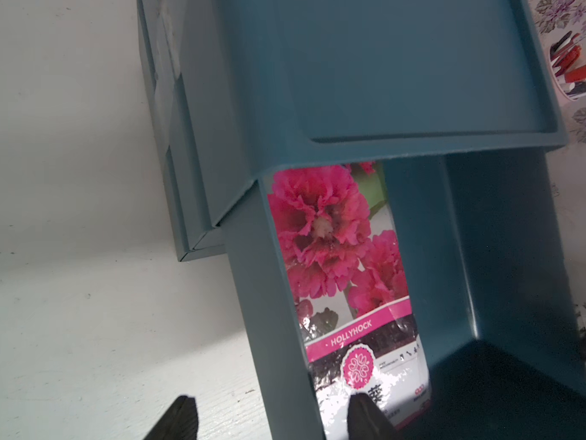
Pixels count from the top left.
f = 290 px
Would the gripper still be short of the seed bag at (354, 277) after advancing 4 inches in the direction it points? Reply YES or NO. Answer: NO
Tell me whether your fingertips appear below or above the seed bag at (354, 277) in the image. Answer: below
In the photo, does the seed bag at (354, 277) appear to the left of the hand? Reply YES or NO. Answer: NO
